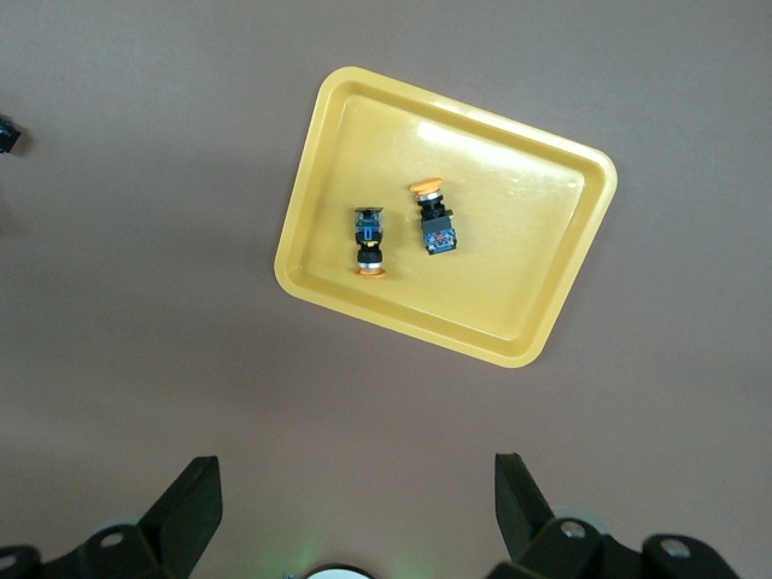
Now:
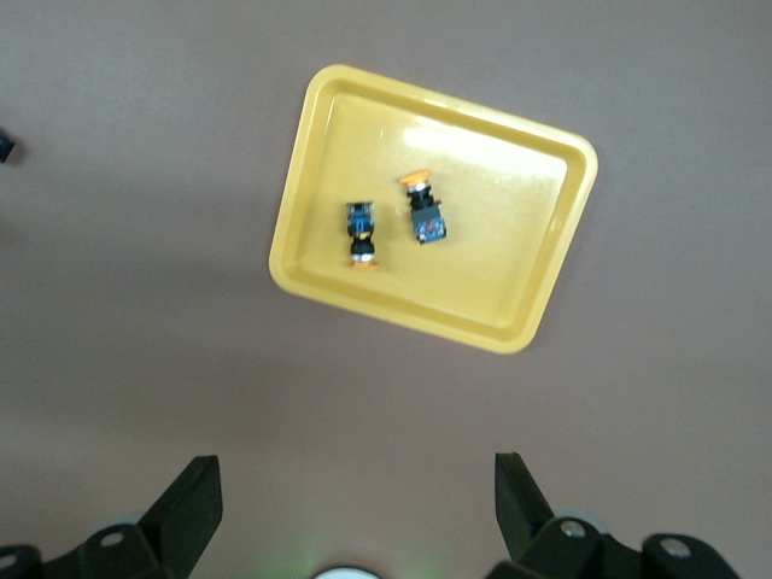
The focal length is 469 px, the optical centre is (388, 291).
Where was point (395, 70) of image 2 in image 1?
[410, 73]
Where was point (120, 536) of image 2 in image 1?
on the gripper
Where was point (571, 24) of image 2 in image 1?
[597, 32]
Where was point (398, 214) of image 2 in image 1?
[408, 221]
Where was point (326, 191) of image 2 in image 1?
[335, 194]
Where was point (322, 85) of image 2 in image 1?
[335, 86]
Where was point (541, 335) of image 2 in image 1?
[548, 350]
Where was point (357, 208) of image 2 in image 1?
[366, 215]
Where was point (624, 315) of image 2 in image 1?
[634, 334]
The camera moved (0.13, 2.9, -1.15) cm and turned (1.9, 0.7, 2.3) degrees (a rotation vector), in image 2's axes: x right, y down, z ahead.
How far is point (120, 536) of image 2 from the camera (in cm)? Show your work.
Match in image 1: it moves with the camera, so can't triangulate
Estimated depth: about 10.4 cm
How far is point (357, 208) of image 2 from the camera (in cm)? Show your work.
Match in image 1: (366, 215)
Lens distortion: small
Without the rotation = (366, 215) rotated by (-1.9, -0.7, -2.3) degrees = (358, 232)
Shift in y = 232 - 208 = 24 px
Pixels from centre = 232 - 291 = -59 px
Depth = (focal length * move down - pixels from centre * move ahead) / shift = (469 * 2.9 - (-59) * (-1.15)) / 24 = (1360.1 - 67.85) / 24 = 1292.25 / 24 = 53.8 cm
